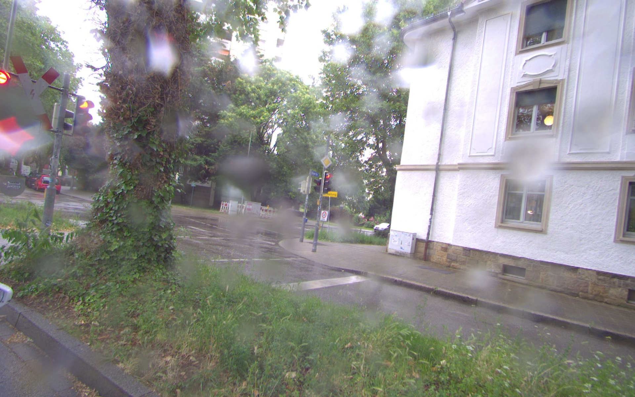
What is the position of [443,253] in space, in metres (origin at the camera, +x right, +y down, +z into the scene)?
(4.95, 1.77, 12.95)

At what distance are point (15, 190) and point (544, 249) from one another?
16.3 metres

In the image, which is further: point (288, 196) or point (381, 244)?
point (288, 196)

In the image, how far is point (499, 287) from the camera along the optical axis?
951 centimetres

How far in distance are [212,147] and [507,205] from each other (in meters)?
28.2

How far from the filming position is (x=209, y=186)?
46793mm

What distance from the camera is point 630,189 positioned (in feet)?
30.1

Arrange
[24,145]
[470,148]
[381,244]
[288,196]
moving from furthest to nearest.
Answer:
[24,145] → [288,196] → [381,244] → [470,148]

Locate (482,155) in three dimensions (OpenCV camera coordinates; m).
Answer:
(6.02, -1.83, 12.02)

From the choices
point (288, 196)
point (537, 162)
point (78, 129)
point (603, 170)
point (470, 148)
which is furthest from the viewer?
point (288, 196)

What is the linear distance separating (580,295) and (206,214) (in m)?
26.9

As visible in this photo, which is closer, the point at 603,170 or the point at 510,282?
the point at 603,170

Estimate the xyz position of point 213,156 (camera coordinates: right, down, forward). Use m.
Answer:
(-10.41, -4.88, 32.33)

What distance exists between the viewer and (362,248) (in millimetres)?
15539

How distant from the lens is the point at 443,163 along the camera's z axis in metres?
13.4

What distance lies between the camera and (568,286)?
9.74 metres

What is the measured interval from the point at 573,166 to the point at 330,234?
11.5 meters

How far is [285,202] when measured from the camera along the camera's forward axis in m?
48.7

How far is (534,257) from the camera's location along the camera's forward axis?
415 inches

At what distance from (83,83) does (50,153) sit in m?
1.54

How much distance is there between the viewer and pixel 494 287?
936 cm

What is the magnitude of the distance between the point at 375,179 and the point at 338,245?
25.3 ft

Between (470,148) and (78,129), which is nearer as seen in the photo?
(78,129)
